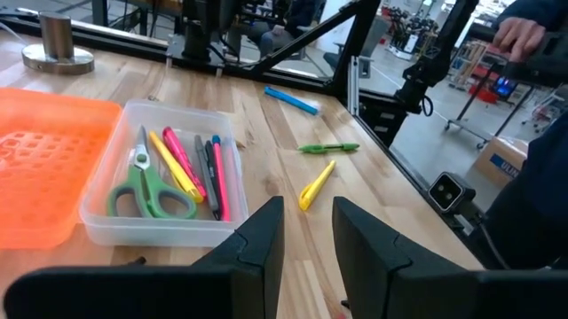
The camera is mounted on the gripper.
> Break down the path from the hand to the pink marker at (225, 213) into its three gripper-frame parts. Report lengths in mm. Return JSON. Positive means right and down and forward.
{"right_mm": -72, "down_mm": 94, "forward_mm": 163}
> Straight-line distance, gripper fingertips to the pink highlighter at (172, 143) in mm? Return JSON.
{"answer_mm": 290}
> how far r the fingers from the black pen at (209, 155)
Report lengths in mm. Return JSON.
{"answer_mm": 278}
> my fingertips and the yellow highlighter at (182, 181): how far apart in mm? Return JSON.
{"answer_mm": 229}
